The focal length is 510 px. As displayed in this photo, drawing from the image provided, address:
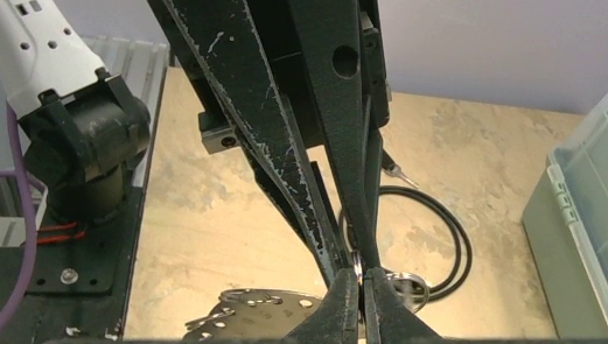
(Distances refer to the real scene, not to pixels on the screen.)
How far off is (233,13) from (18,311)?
40.0 cm

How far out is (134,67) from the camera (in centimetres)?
69.9

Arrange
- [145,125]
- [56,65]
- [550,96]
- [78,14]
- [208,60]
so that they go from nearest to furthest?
[208,60] → [56,65] → [145,125] → [78,14] → [550,96]

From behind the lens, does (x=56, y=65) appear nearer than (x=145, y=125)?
Yes

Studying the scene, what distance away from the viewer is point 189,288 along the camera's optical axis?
49.1cm

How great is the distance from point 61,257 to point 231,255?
0.150 m

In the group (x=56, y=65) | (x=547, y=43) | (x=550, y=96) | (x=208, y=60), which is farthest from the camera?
(x=550, y=96)

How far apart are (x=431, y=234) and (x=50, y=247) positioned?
38.9cm

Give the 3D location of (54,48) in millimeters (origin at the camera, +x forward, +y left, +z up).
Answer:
(415, 190, 95)

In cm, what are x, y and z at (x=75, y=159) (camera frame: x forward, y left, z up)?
(41.4, 17.4, 1.0)

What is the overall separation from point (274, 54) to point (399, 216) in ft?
1.520

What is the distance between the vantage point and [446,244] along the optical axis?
0.579 m

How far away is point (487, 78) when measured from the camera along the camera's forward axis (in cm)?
80.9

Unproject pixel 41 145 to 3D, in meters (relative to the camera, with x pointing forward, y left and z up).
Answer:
(0.421, 0.202, 0.021)

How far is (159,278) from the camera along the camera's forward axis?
19.42 inches

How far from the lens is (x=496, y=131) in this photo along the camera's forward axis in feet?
2.481

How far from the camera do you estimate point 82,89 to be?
42.1cm

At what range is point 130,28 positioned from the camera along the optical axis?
727mm

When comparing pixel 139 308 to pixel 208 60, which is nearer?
pixel 208 60

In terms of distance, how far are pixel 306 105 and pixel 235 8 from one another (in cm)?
4.0

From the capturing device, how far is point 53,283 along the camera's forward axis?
1.516 ft

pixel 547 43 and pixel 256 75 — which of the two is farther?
pixel 547 43
